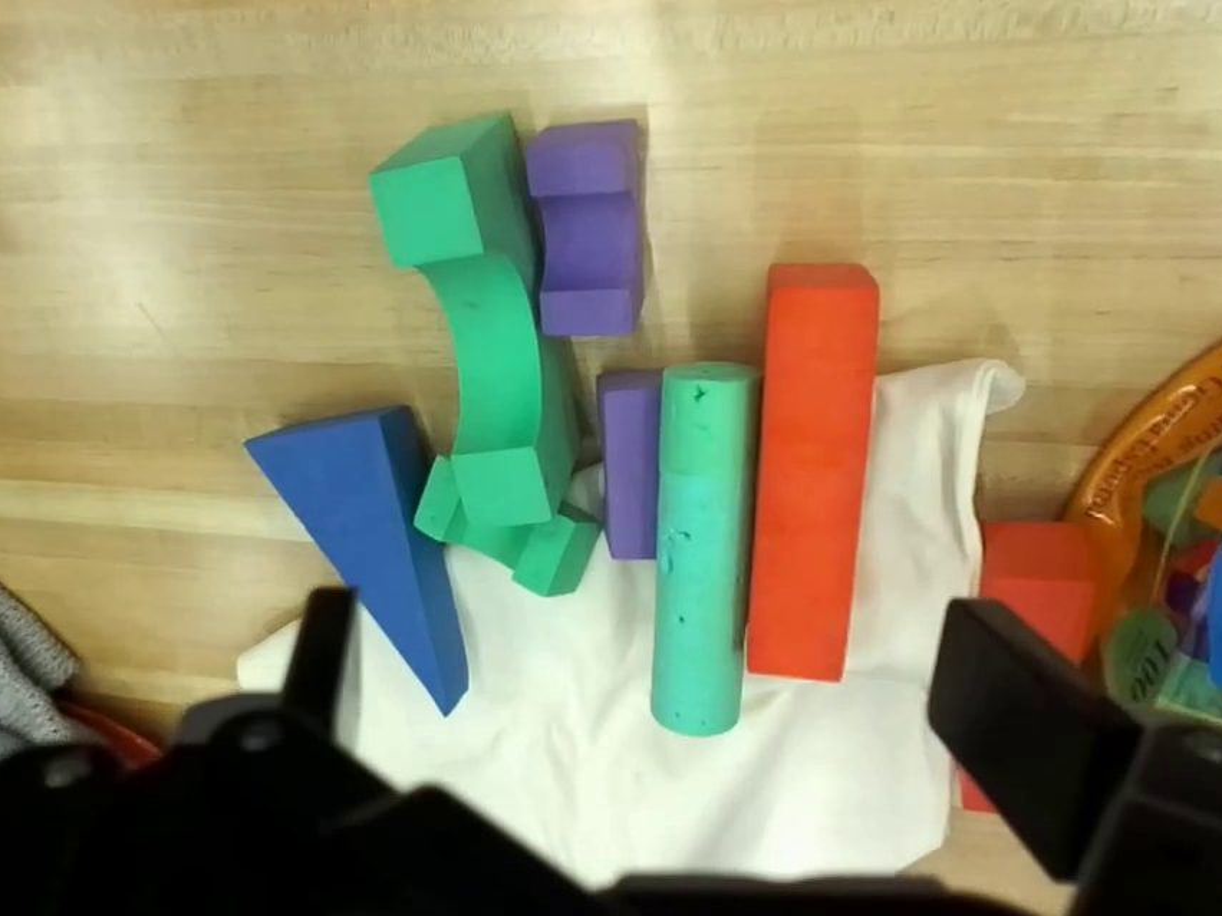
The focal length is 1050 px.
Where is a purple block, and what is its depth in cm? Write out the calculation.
Position in the image: (626, 389)
Edges: (629, 372), (629, 559)
Apparent span = 559 - 372 = 187 px
Real span ≈ 8.2 cm
Depth = focal length × real span / apparent span = 1050 × 8.2 / 187 = 46.0 cm
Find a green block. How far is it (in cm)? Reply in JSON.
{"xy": [448, 188], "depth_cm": 36.9}
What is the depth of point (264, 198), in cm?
47.4
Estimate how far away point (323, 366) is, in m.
0.51
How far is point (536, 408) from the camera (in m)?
0.43
